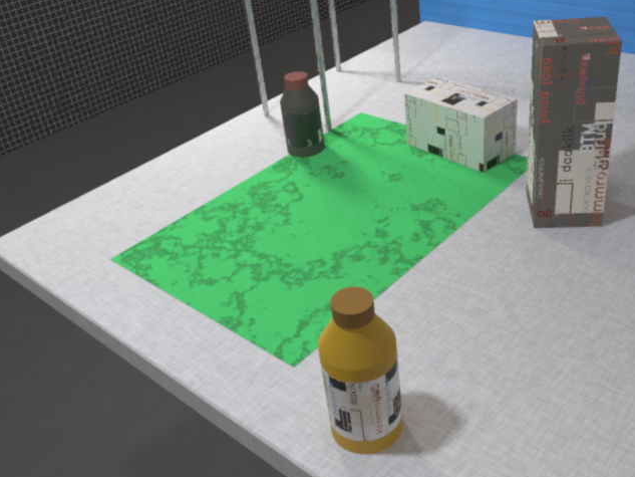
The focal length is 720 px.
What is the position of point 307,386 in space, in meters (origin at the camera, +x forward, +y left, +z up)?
(0.611, 0.008, -0.124)

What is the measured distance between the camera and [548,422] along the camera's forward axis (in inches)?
21.56

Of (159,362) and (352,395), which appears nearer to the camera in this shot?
(352,395)

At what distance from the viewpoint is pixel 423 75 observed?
3.731 feet

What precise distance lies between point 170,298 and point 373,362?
303 mm

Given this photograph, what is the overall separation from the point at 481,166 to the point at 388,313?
0.911 feet

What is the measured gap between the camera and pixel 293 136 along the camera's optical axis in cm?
93.8

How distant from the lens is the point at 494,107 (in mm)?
840

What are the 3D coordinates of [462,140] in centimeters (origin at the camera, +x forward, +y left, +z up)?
(86.4, -17.7, 11.9)

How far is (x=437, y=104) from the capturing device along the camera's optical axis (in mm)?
870

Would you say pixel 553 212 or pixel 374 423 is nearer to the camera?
pixel 374 423

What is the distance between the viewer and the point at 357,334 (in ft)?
1.624

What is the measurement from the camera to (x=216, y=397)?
614mm

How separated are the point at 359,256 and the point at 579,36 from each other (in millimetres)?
303

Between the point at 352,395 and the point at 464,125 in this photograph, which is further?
the point at 464,125

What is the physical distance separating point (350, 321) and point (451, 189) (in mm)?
394

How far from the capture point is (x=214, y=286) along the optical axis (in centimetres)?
74.1
